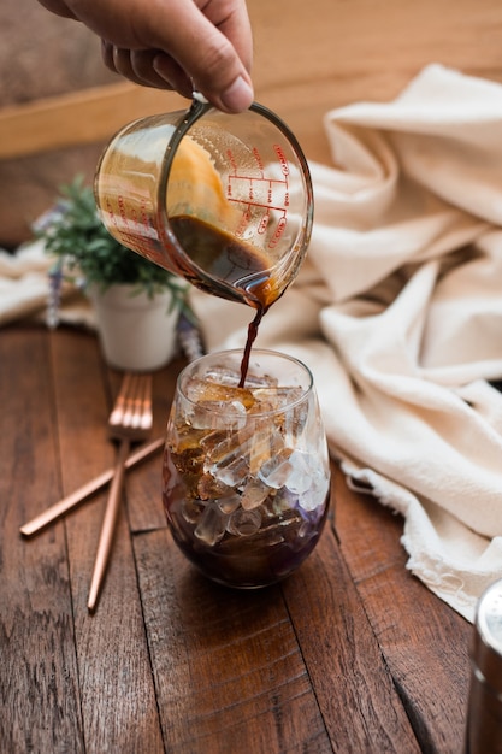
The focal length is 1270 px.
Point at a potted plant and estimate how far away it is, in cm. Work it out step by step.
Position in the image: (114, 283)
Opposite edges: (59, 199), (167, 360)
Size in the image = √((167 - 59)² + (360 - 199)²) = 194 px
Real size ≈ 14.2 cm
Distance from the camera = focal length × real size / size in the image = 1270 × 14.2 / 194 = 93.0 cm
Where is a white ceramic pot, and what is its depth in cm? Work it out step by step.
Position in the image: (135, 328)
Opposite edges: (94, 288), (166, 363)
Size in the image = √((166 - 94)² + (363 - 288)²) = 104 px
Real size ≈ 7.6 cm
Distance from the camera = focal length × real size / size in the image = 1270 × 7.6 / 104 = 92.8 cm
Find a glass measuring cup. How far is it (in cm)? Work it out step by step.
Position in the image: (211, 198)
Opposite edges: (105, 149), (307, 243)
Size in the image = √((307 - 105)² + (243 - 149)²) = 223 px
Real size ≈ 11.9 cm
Distance from the camera = focal length × real size / size in the image = 1270 × 11.9 / 223 = 67.8 cm
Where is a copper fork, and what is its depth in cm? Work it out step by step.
Position in the image: (125, 431)
Opposite edges: (92, 610), (140, 373)
Size in the image = √((140 - 92)² + (610 - 373)²) = 242 px
Real size ≈ 16.3 cm
Distance from the camera = focal length × real size / size in the image = 1270 × 16.3 / 242 = 85.5 cm
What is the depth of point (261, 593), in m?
0.728
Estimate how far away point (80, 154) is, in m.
1.072
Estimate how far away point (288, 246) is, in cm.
70.5
